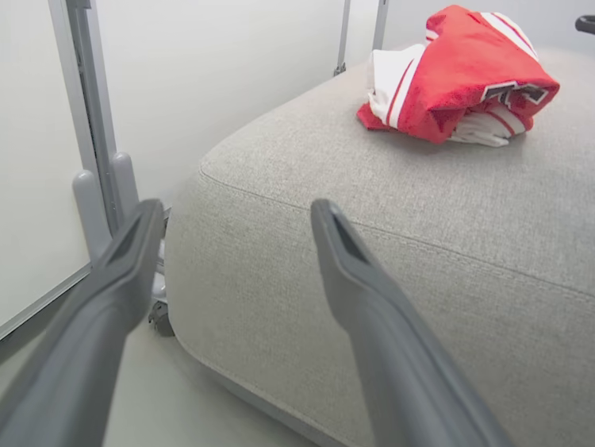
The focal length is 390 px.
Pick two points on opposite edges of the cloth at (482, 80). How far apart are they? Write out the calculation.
Physical size ≈ 16.9 cm
Edge pixels: (370, 57), (554, 96)
Size in pixels = √((554 − 370)² + (96 − 57)²) = 188 px
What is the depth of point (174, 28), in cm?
69.3
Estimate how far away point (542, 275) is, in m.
0.24
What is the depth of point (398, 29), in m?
1.32
